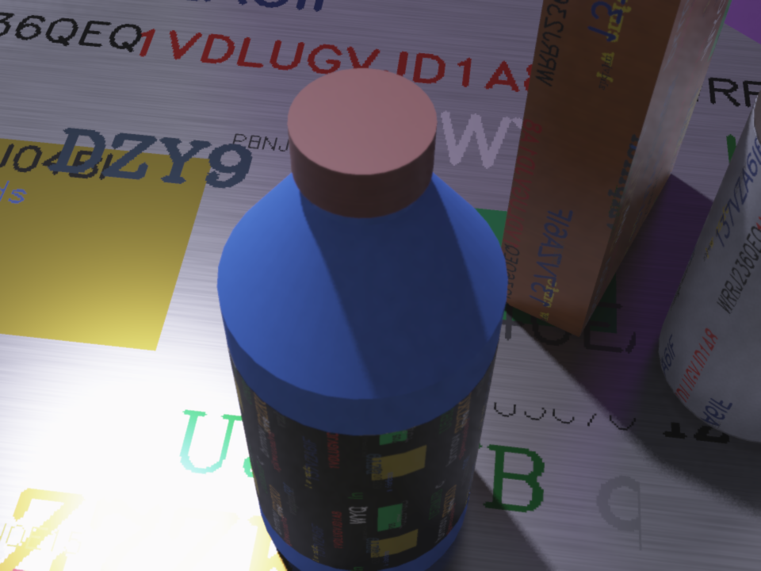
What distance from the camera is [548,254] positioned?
35.4 cm

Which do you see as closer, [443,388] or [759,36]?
[443,388]

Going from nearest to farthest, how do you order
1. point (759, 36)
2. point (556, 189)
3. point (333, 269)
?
point (333, 269), point (556, 189), point (759, 36)

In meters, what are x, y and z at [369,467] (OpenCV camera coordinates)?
(-0.003, 0.045, 0.255)

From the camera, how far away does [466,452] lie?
10.99 inches

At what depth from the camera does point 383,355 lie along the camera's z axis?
225mm

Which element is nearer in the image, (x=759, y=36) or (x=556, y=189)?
(x=556, y=189)

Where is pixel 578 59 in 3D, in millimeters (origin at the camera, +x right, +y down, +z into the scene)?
(55, -62, 287)

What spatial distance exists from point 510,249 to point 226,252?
0.141 metres

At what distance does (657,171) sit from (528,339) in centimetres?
7.7

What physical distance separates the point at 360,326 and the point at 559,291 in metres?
0.158

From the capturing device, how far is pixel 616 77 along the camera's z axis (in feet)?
0.932

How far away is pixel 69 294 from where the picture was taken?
0.388 meters

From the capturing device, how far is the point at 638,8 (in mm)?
265

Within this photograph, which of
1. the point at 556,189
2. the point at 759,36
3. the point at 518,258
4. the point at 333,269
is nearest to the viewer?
the point at 333,269

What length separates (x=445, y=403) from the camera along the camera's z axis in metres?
0.242

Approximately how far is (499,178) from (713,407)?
0.132m

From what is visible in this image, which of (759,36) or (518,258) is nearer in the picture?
(518,258)

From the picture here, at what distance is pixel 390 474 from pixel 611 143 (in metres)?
0.118

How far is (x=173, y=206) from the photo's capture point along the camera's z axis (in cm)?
41.4

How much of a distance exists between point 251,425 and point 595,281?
14.0 cm

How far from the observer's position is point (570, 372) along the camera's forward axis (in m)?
0.370

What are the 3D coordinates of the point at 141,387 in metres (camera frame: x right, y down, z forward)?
(-0.084, 0.036, 0.364)
